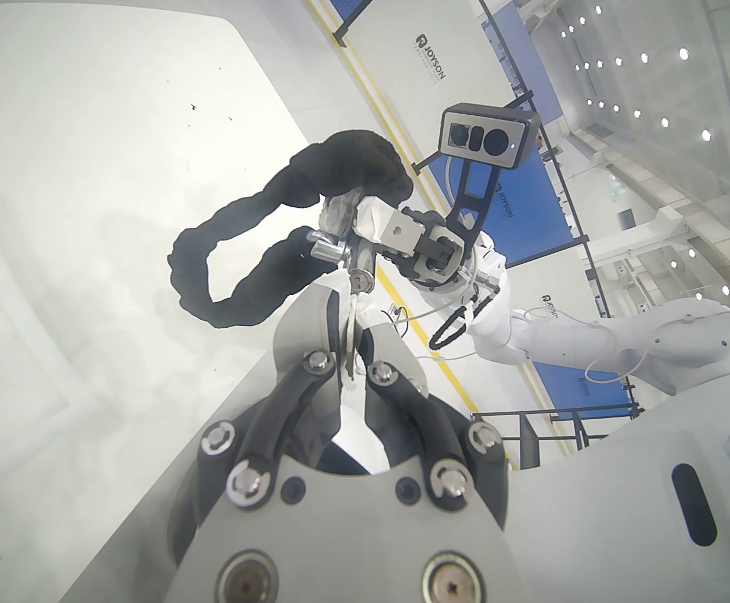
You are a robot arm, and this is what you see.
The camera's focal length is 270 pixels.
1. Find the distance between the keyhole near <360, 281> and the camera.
15.6 cm
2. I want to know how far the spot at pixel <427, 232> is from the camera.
18.1 cm
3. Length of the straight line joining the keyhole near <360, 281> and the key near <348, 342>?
4.8 cm
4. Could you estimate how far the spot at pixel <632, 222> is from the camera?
385.4 cm
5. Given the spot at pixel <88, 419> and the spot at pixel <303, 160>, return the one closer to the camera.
The spot at pixel <303, 160>
